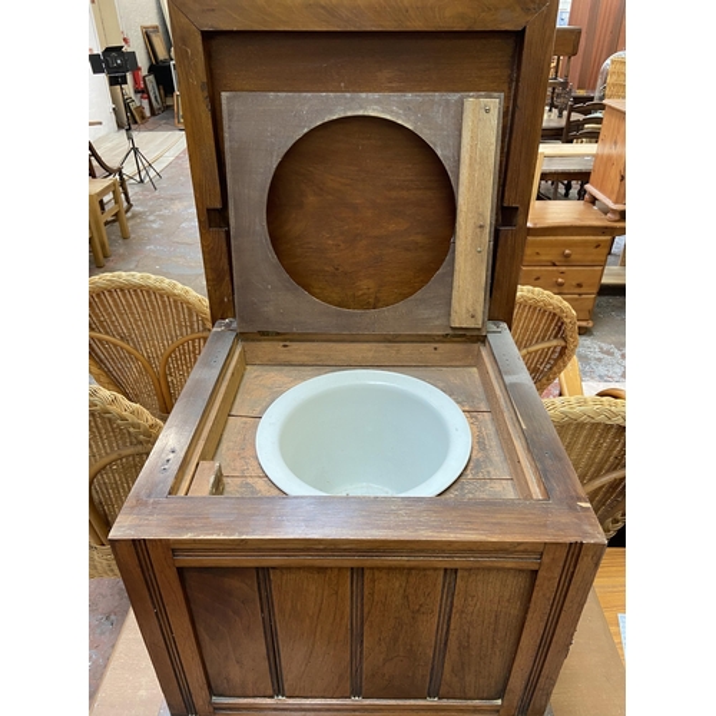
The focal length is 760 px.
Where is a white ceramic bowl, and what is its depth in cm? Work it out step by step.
Position in the image: (363, 436)
Edge pixels: (257, 436), (468, 436)
Size in the image = 468 - 257 = 211 px
Real size ~ 30.5 cm
Depth = focal length * real size / size in the image = 760 * 30.5 / 211 = 109.9 cm
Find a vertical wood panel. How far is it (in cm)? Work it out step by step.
Position in the image: (476, 211)
Edge pixels: (467, 325), (484, 99)
Size in the image = sqrt((484 - 467)**2 + (325 - 99)**2) = 227 px
Real size ~ 31.1 cm
Depth = focal length * real size / size in the image = 760 * 31.1 / 227 = 104.1 cm
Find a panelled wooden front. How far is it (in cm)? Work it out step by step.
Position in the image: (358, 632)
Edge pixels: (195, 626), (521, 632)
Size in the image = sqrt((521 - 195)**2 + (632 - 626)**2) = 326 px
Real size ~ 37.0 cm
Depth = focal length * real size / size in the image = 760 * 37.0 / 326 = 86.3 cm
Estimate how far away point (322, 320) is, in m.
1.113
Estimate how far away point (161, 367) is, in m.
1.492
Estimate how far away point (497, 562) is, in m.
0.805
